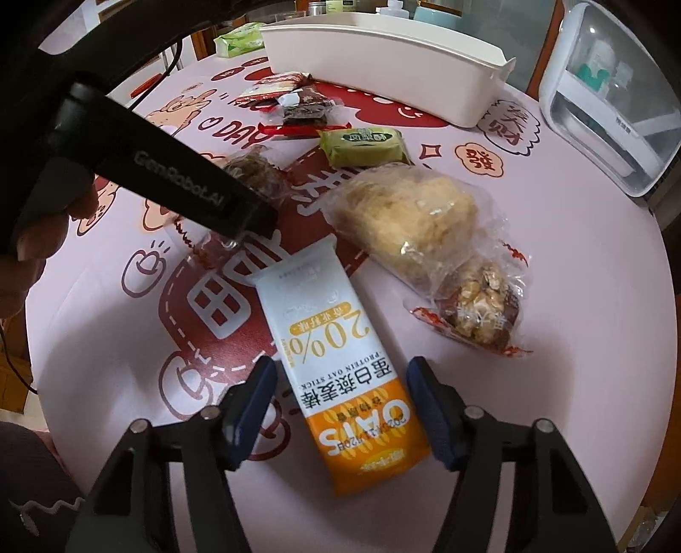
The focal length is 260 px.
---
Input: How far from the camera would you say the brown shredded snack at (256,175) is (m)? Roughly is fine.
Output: 0.14 m or so.
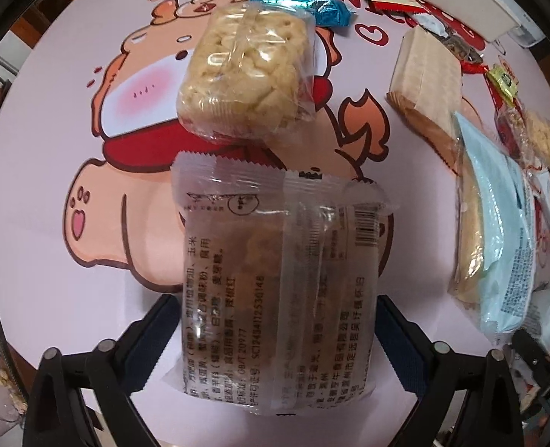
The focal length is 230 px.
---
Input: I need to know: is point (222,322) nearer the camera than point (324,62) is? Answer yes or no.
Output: Yes
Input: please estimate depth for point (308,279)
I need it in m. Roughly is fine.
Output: Roughly 0.08 m.
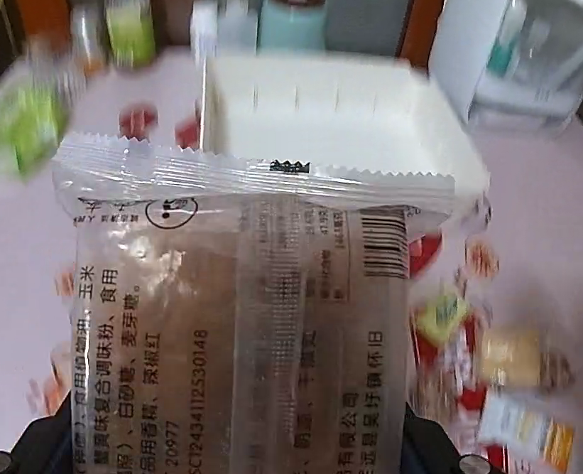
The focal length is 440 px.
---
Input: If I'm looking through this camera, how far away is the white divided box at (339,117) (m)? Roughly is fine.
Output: The depth is 0.63 m.
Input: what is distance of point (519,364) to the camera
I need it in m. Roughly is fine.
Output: 0.39 m.
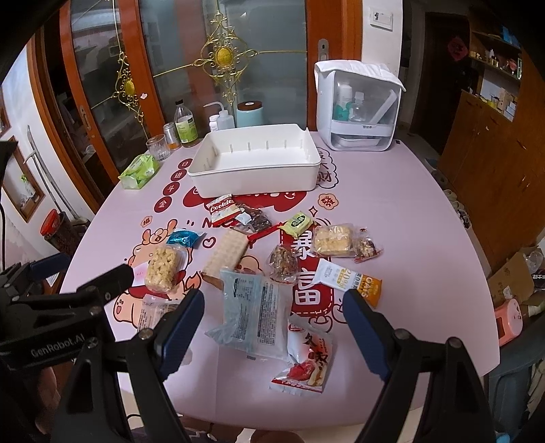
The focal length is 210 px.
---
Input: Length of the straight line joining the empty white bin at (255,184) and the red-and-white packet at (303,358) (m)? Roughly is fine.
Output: Close to 0.38 m.
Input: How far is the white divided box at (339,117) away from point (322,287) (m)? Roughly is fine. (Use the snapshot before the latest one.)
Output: About 0.58 m, straight-line.
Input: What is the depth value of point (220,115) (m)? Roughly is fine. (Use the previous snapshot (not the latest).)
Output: That's 0.60 m.
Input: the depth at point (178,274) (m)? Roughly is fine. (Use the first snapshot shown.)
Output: About 0.15 m.
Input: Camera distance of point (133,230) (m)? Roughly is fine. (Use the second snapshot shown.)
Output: Roughly 0.11 m from the viewpoint.
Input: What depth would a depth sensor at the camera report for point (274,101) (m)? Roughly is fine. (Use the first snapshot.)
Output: 0.24 m or so.
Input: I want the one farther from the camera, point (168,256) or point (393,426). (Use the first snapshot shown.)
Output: Point (168,256) sits farther back.
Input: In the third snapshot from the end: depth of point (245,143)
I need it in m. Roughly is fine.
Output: Looks like 0.12 m.
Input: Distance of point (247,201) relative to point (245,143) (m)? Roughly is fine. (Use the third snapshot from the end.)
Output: 0.05 m
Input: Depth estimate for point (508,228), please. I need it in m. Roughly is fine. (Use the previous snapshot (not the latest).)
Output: Depth: 0.55 m.
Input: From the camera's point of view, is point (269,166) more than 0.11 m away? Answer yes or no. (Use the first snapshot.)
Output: Yes
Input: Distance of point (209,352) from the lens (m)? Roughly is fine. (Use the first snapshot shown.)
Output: Estimated at 0.13 m.
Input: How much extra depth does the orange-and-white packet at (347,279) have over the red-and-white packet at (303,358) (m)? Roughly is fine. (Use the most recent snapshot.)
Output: 0.11 m, approximately.
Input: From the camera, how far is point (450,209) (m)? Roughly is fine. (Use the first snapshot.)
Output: Roughly 0.11 m.
